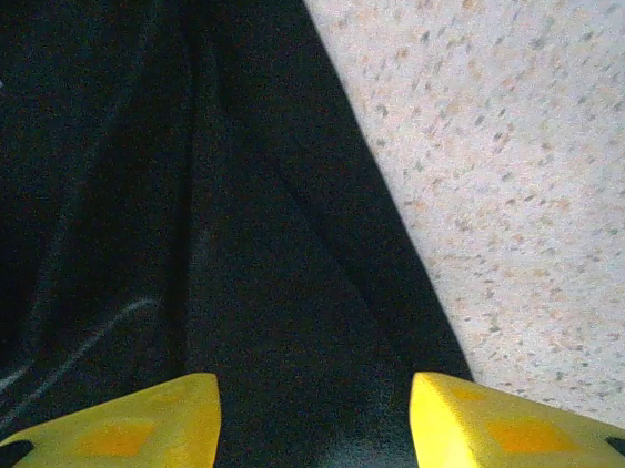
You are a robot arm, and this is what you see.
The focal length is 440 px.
In this image, the depth of point (377, 48) is roughly 14.2 centimetres.
When point (523, 453) and point (572, 226) are compared by distance to the camera, the closer is point (523, 453).
From the lens, point (402, 347) is about 14.8 centimetres away.
The camera's distance to point (118, 33) comes out to 14.9 centimetres.
A straight line from point (377, 48) to point (572, 226) would be 8.6 centimetres long.
